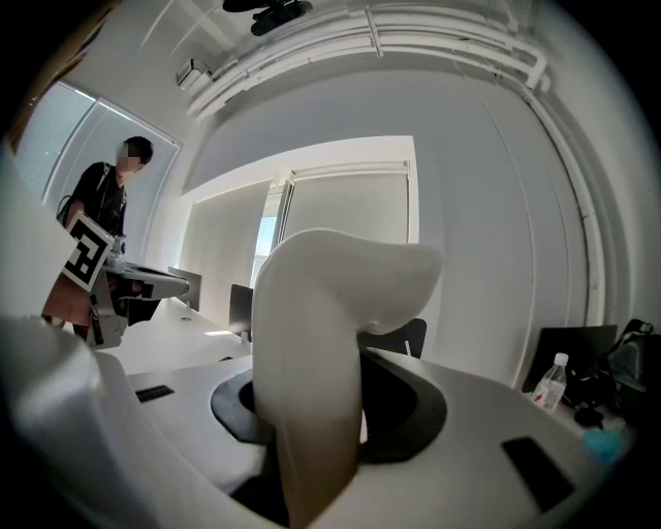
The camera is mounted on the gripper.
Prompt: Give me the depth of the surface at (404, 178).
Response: Around 741 millimetres.

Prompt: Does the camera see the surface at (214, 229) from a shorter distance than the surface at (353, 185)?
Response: No.

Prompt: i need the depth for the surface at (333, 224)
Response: Around 830 millimetres.

